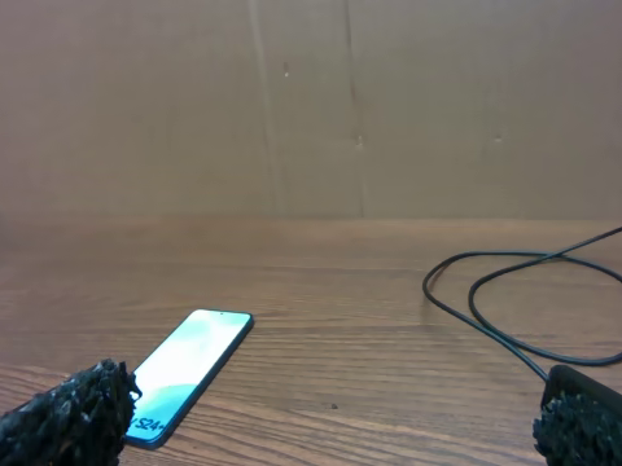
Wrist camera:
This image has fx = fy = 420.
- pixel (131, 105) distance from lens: 72.8 centimeters
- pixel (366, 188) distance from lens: 64.0 centimeters
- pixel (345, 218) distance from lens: 66.4 centimeters
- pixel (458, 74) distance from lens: 53.2 centimeters
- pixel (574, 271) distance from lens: 44.0 centimeters
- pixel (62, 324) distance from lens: 49.8 centimeters
